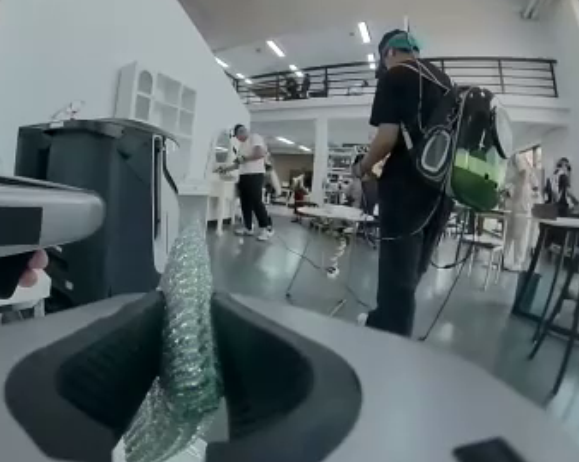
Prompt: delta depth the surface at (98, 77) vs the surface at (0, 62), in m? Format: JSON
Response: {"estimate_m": 1.07}

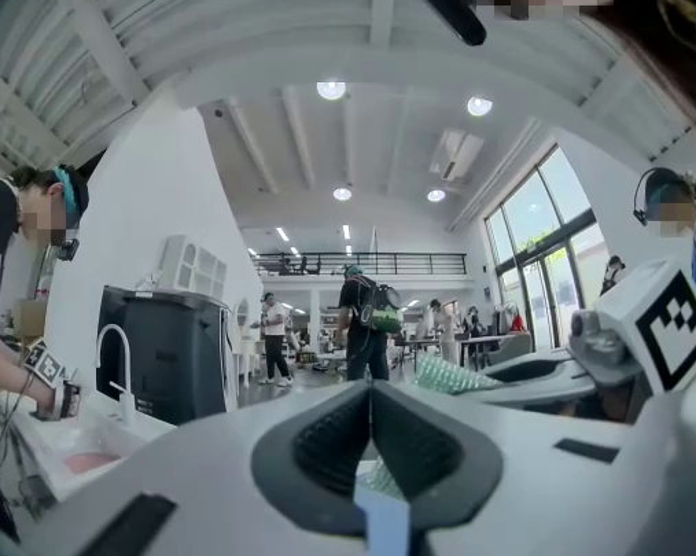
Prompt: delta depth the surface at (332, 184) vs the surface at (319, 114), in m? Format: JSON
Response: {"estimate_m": 2.33}

